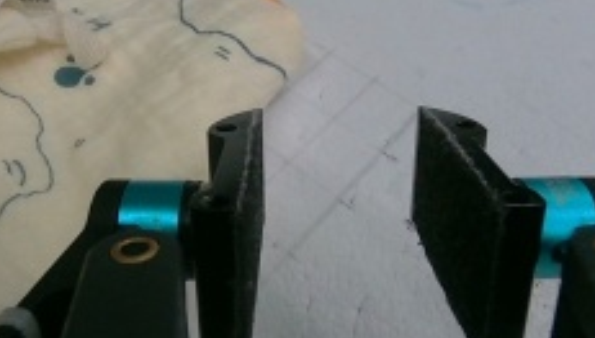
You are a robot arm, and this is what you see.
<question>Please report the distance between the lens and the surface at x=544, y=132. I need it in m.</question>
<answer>0.194</answer>
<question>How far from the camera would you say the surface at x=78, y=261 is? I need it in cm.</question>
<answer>7.2</answer>
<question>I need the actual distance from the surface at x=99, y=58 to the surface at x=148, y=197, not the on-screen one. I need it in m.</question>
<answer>0.126</answer>
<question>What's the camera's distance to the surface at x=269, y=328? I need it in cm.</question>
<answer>14.7</answer>
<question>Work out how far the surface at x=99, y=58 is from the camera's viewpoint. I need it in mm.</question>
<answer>187</answer>
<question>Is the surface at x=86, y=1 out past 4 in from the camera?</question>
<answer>yes</answer>
